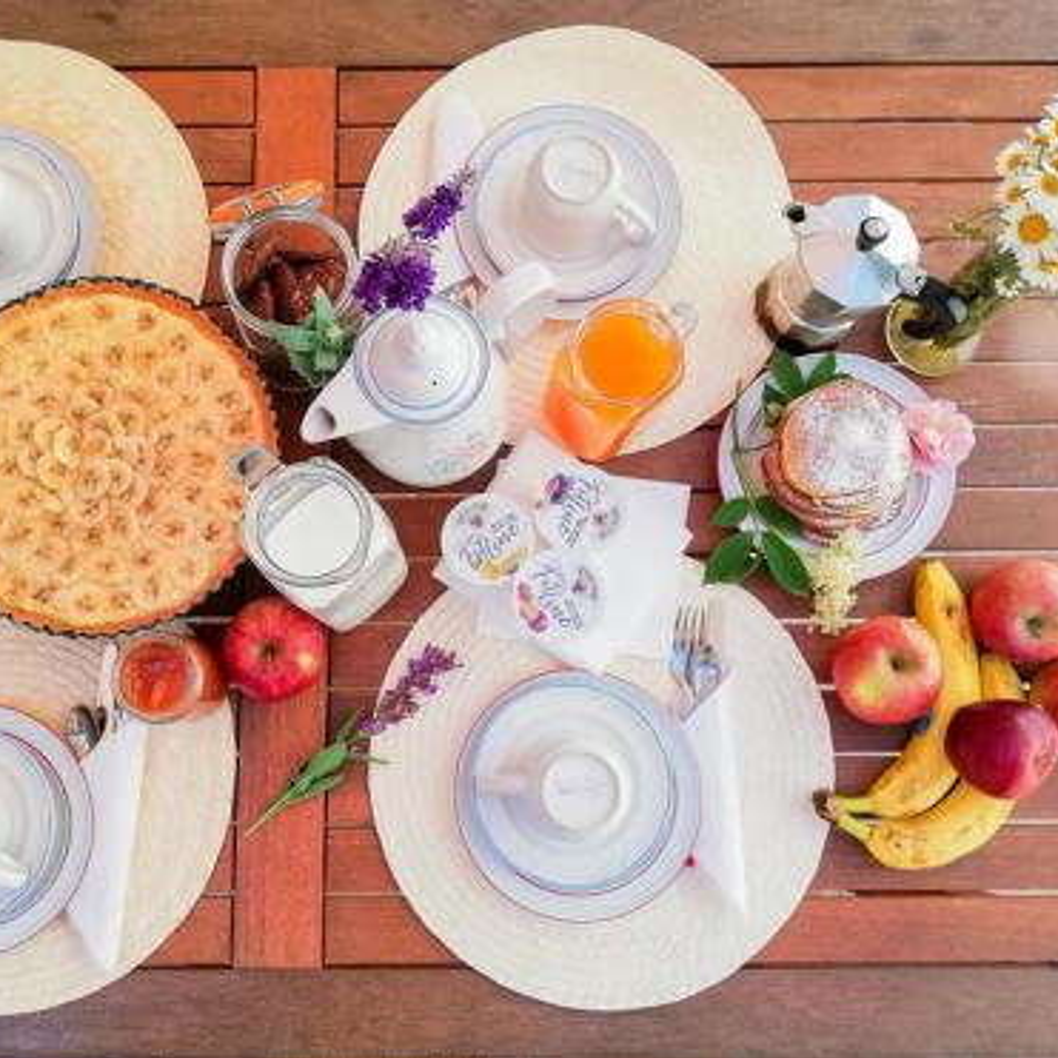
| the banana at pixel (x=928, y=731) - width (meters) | 0.03 |
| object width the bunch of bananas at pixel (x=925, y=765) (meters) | 0.16 |
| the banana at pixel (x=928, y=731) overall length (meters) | 0.20 |
